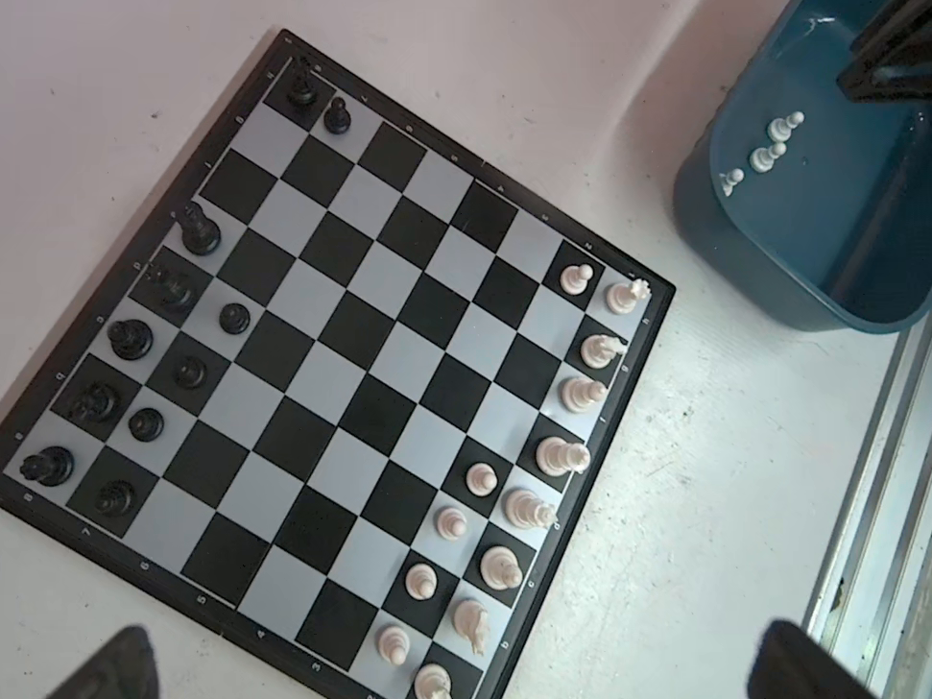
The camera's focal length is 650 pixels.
Would shifting the white pawn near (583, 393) to the right, in the camera's view, reduce its clearance from the white chessmen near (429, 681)?
Answer: No.
If the robot pushed the white chessmen sideways toward the white pawn, would it push to the left or right, as seen by the camera?
Answer: Right.
